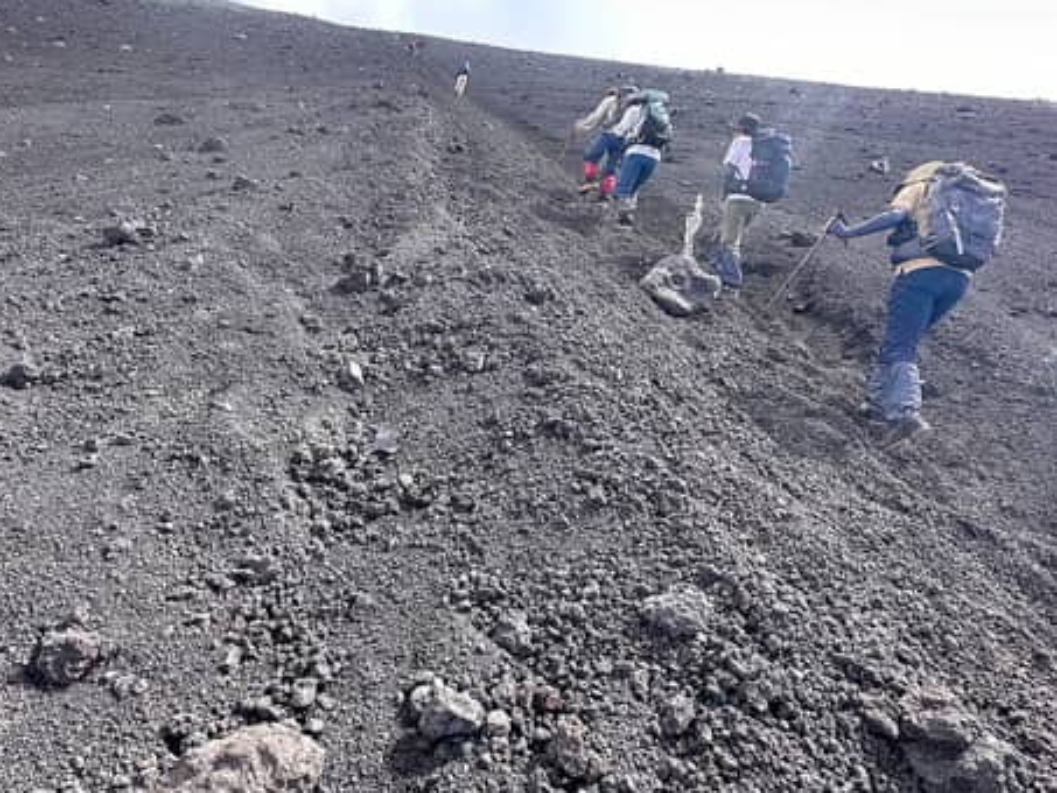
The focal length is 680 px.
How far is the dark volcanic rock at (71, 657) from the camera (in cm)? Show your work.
Endpoints: (30, 656), (104, 656)
True size: about 30.6 cm
Size in the image = 104 - 30 = 74 px
Depth = focal length * true size / size in the image = 680 * 30.6 / 74 = 281.2 cm
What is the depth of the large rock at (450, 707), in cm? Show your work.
Endpoints: (405, 710), (487, 710)
True size: about 32.4 cm
Size in the image = 487 - 405 = 82 px
Depth = focal length * true size / size in the image = 680 * 32.4 / 82 = 268.7 cm
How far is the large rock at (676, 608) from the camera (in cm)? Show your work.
Endpoints: (637, 612), (714, 612)
True size: about 35.6 cm
Size in the image = 714 - 637 = 77 px
Depth = focal length * true size / size in the image = 680 * 35.6 / 77 = 314.4 cm
